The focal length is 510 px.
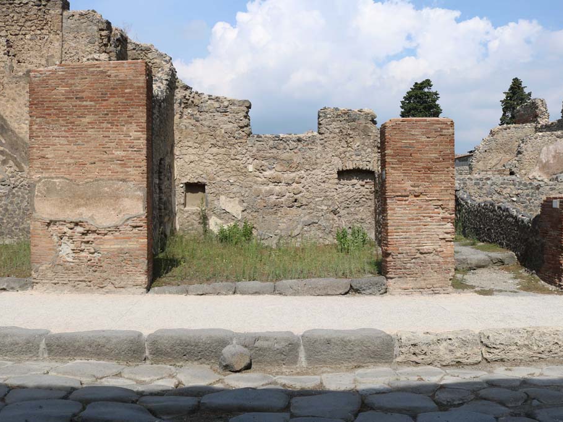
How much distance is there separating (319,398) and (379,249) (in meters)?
6.93

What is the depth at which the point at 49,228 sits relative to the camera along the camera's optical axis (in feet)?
23.0

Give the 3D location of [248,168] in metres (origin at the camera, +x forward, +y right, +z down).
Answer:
(12.06, -0.79, -1.00)

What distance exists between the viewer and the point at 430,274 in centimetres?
713

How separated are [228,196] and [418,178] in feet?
19.2

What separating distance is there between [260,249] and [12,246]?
4.90 meters

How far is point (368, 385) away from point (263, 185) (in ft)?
26.7

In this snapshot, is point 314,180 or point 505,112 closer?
point 314,180

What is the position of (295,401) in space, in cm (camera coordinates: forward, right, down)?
(384, 11, 143)

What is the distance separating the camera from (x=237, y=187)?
12.1m

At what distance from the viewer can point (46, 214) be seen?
7006 mm

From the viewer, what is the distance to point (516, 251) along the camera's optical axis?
920cm

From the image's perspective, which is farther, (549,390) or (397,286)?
(397,286)

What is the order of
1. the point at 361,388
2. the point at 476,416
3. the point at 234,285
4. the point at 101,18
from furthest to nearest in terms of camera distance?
the point at 101,18
the point at 234,285
the point at 361,388
the point at 476,416

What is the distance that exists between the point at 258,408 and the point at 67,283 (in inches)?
169

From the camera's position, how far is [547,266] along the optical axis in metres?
7.71

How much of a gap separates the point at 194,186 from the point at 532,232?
292 inches

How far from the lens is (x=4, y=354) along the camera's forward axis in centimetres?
483

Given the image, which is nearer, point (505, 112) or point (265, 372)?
point (265, 372)

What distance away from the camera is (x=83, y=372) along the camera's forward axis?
4421 millimetres

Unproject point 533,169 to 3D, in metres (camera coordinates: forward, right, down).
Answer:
(16.94, 8.37, -1.38)

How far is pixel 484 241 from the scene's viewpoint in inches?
426

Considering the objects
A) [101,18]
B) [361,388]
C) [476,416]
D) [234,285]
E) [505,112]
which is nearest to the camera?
[476,416]
